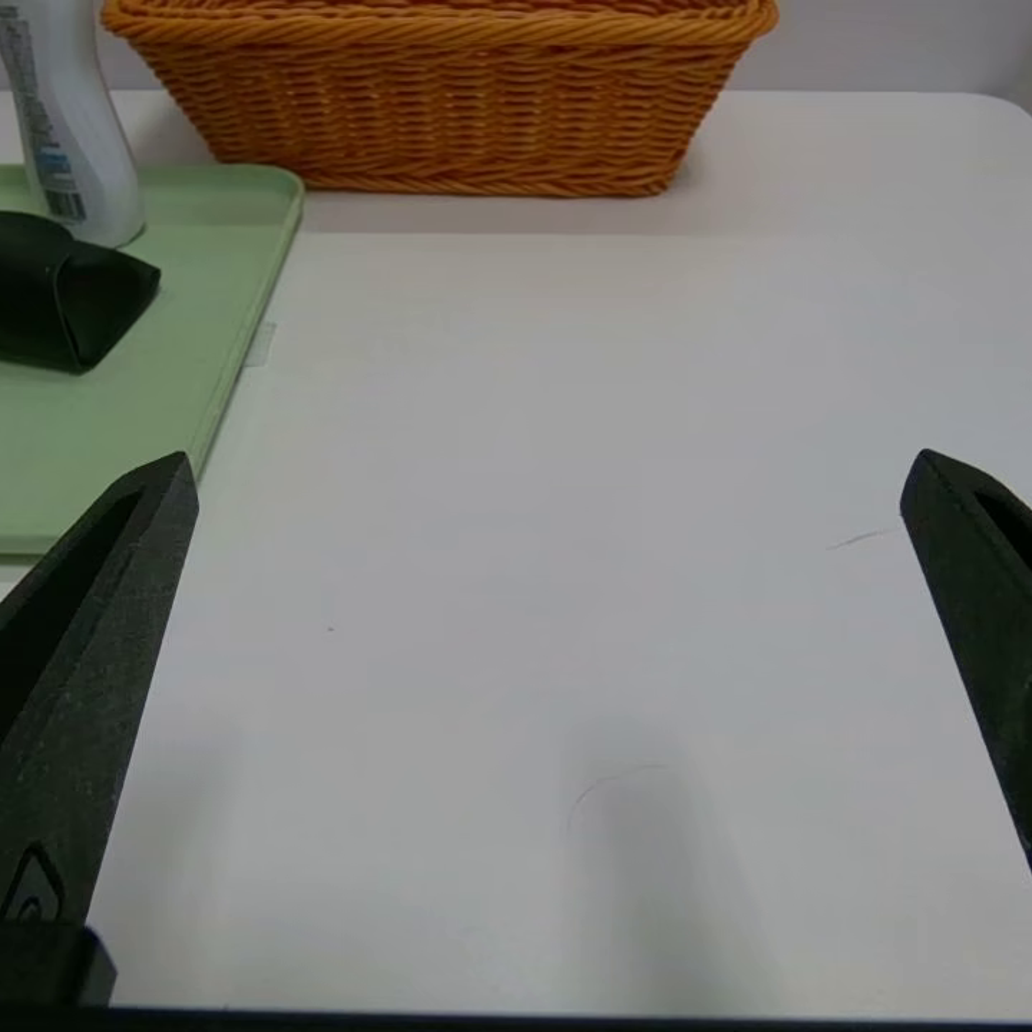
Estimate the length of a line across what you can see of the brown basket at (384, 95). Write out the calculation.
True size: about 24.1 cm
Edges: (174, 98), (714, 98)
Size in pixels = 714 - 174 = 540 px
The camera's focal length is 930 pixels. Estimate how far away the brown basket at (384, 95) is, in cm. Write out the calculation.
Depth = focal length * true size / size in pixels = 930 * 24.1 / 540 = 41.5 cm
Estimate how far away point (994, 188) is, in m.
0.448
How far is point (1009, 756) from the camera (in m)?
0.093
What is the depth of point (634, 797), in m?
0.206
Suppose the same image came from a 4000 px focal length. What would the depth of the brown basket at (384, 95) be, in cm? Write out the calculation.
Depth = focal length * true size / size in pixels = 4000 * 24.1 / 540 = 178.5 cm
